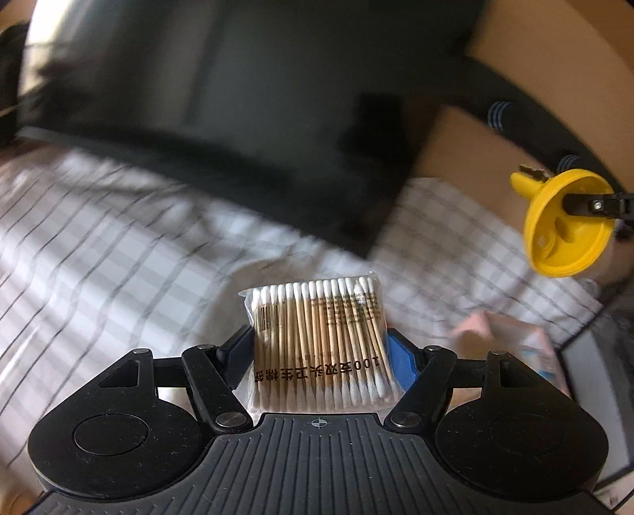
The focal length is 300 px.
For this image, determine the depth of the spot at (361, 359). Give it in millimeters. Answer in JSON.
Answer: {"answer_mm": 124}
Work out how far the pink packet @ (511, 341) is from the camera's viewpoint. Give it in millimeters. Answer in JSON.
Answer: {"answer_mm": 422}
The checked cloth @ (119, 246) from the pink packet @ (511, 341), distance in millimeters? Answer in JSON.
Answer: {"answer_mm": 596}
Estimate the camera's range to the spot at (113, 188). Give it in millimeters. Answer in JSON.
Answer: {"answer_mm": 355}
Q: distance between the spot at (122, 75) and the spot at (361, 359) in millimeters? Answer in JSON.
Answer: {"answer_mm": 443}
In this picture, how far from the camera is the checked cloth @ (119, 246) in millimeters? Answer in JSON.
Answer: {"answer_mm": 284}
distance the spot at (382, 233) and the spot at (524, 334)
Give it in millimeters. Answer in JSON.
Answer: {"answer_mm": 338}
